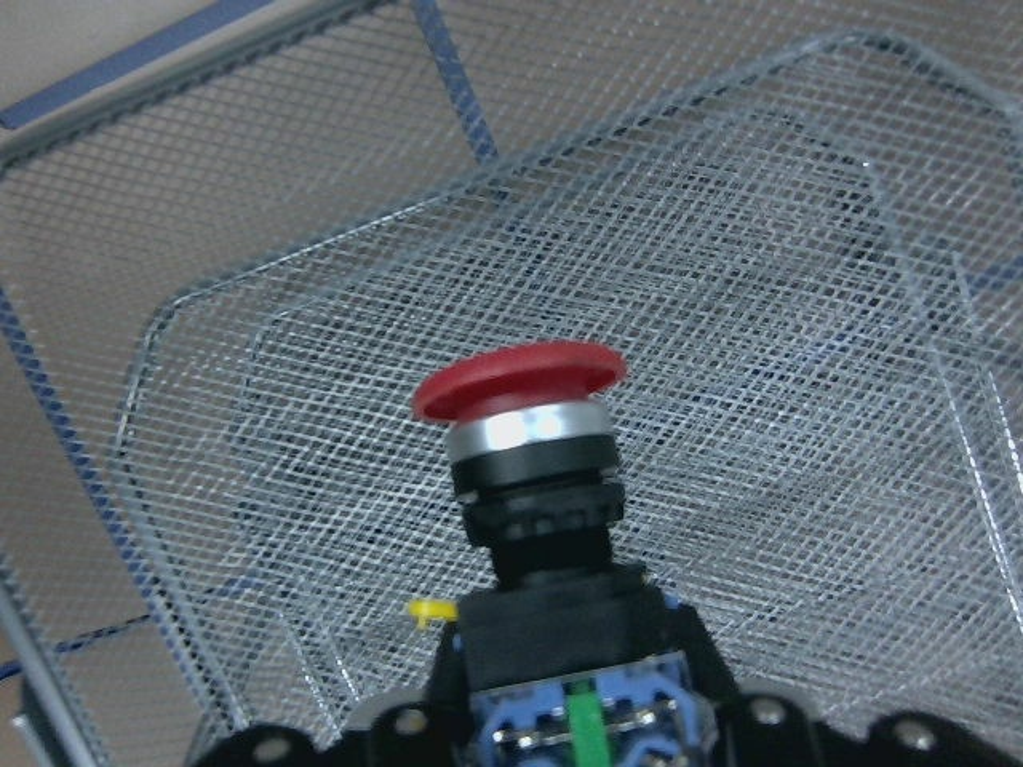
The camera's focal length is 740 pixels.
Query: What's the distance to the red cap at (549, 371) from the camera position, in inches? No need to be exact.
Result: about 5 in
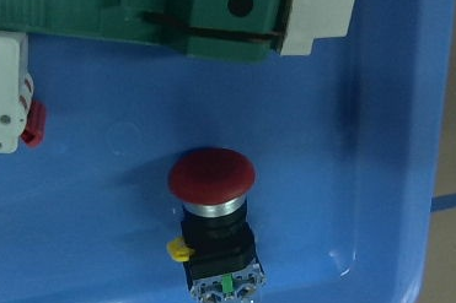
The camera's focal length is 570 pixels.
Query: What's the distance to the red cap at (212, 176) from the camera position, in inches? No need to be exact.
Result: about 10 in
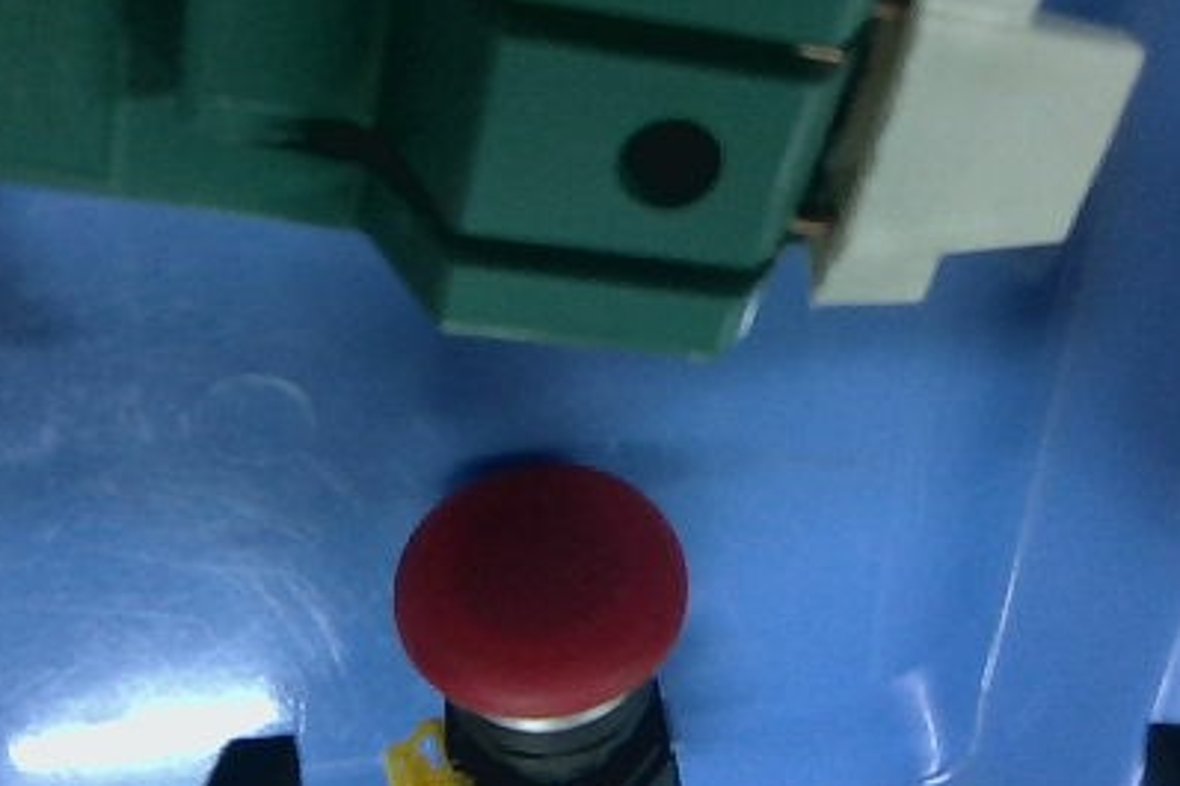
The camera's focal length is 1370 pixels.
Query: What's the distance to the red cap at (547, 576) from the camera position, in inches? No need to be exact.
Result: about 7 in
